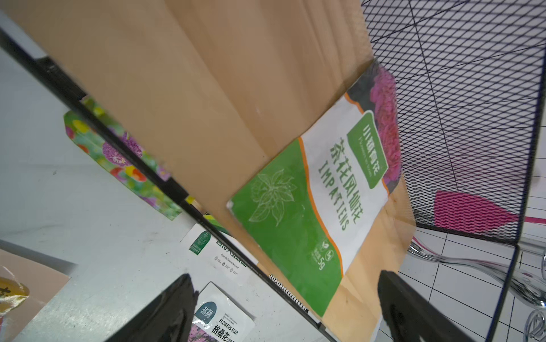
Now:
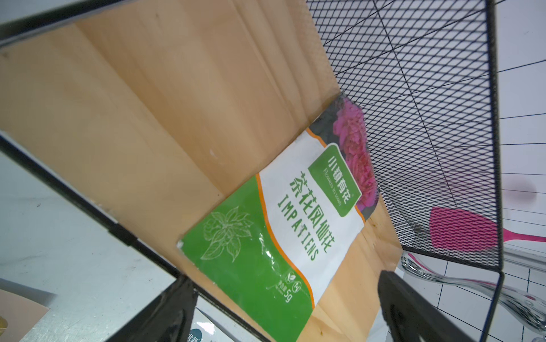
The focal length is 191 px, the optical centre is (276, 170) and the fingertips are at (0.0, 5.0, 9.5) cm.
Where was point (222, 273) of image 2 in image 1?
[266, 236]
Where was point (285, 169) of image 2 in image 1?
[326, 134]
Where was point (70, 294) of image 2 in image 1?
[89, 265]
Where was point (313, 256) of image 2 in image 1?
[344, 226]
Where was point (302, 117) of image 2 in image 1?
[339, 82]
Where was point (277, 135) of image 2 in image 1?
[318, 98]
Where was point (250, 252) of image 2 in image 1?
[292, 217]
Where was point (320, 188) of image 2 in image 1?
[355, 157]
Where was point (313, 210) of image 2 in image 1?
[348, 179]
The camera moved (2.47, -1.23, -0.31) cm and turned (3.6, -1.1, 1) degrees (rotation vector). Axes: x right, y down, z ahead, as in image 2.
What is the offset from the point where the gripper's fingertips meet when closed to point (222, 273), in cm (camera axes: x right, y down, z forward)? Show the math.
Same point in image 1: (266, 236)
Lens distortion: small
Without the rotation = (266, 236) rotated by (-3.6, 1.1, -1) degrees = (271, 250)
Parallax in x = 271 - 222 = 49 px
Pixels from centre = 271 - 276 = -5 px
Depth = (focal length · move right - pixels from centre · move ahead) / parallax = (191 · 2.47 - (-5) · (-0.31)) / 49 = (471.77 - 1.55) / 49 = 470.22 / 49 = 9.6 cm
Right of the camera ≈ -2.7 cm
Down from the camera ≈ 4.8 cm
From the fingertips = (right, down, depth) - fingertips = (-2.7, 4.8, 9.6) - (0.0, 5.0, 9.5) = (-2.7, -0.2, 0.1) cm
Between the fingers? maybe
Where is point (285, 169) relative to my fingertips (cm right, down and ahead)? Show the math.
Same point in image 1: (326, 134)
Lens distortion: small
Without the rotation = (326, 134) rotated by (-3.6, 1.1, -1) degrees = (329, 145)
Parallax in x = 329 - 285 = 44 px
Pixels from centre = 329 - 276 = 53 px
Depth = (focal length · move right - pixels from centre · move ahead) / parallax = (191 · 2.47 - 53 · (-0.31)) / 44 = (471.77 - (-16.43)) / 44 = 488.2 / 44 = 11.1 cm
Right of the camera = (x - centre x) · depth / focal length = (285 - 276) · 11.1 / 191 = 0.5 cm
Down from the camera = (y - centre y) · depth / focal length = (169 - 170) · 11.1 / 191 = -0.1 cm
From the fingertips = (right, down, depth) - fingertips = (0.5, -0.1, 11.1) - (0.0, 5.0, 9.5) = (0.5, -5.1, 1.6) cm
Between the fingers? no
